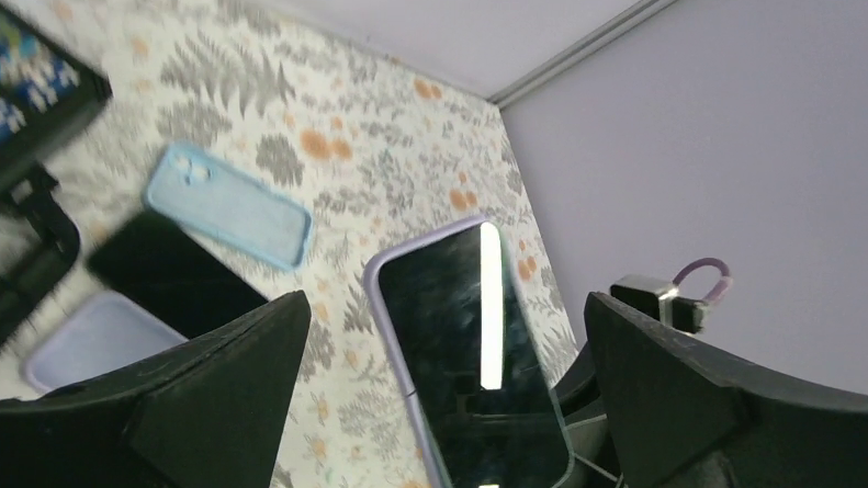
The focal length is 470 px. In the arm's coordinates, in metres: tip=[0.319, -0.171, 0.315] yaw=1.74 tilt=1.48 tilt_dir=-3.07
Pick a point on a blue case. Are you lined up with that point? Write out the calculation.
Blue case: pixel (201, 193)
Where the gripper would land if lowered vertically: (115, 427)
Gap right in the image ≈ 0.000 m
Gap up in the image ≈ 0.202 m
Image right, in the arm's axes = (cos(yaw), sin(yaw)) = (cos(1.74), sin(1.74)) = (-0.168, 0.986)
Image up, in the arm's axes = (-sin(yaw), cos(yaw)) = (-0.986, -0.168)
Move = gap right × image right + gap up × image up = 0.000 × (-0.168, 0.986) + 0.202 × (-0.986, -0.168) = (-0.199, -0.034) m
Target = tip + move = (0.319, -0.171) + (-0.199, -0.034) = (0.120, -0.205) m
Distance to move = √((-0.199)² + (-0.034)²) = 0.202 m
Lined up (within 0.02 m)? 0.202 ≥ 0.02, so no
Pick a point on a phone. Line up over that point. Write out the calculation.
Phone: pixel (478, 397)
Where the gripper would land if lowered vertically: (115, 427)
Gap right in the image ≈ 0.084 m
Gap up in the image ≈ -0.004 m
Image right, in the arm's axes = (cos(yaw), sin(yaw)) = (cos(1.74), sin(1.74)) = (-0.168, 0.986)
Image up, in the arm's axes = (-sin(yaw), cos(yaw)) = (-0.986, -0.168)
Move = gap right × image right + gap up × image up = 0.084 × (-0.168, 0.986) + (-0.004) × (-0.986, -0.168) = (-0.010, 0.083) m
Target = tip + move = (0.319, -0.171) + (-0.010, 0.083) = (0.309, -0.088) m
Distance to move = √((-0.010)² + 0.083²) = 0.084 m
Already lined up (within 0.02 m)? 0.084 ≥ 0.02, so no
